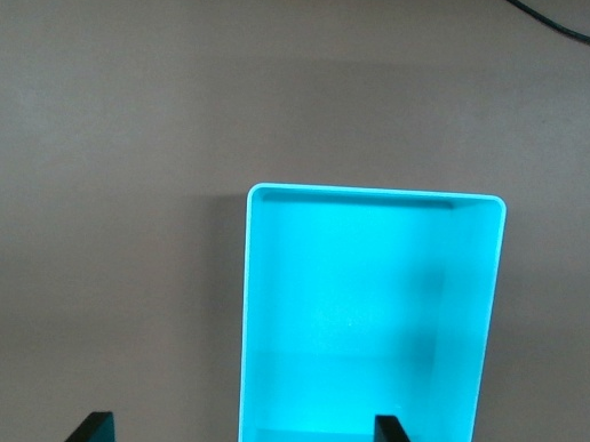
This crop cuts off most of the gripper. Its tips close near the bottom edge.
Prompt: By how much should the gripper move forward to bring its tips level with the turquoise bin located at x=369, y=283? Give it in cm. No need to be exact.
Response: 35

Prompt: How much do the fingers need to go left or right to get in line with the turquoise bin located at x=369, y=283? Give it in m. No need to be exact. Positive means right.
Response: 0.12

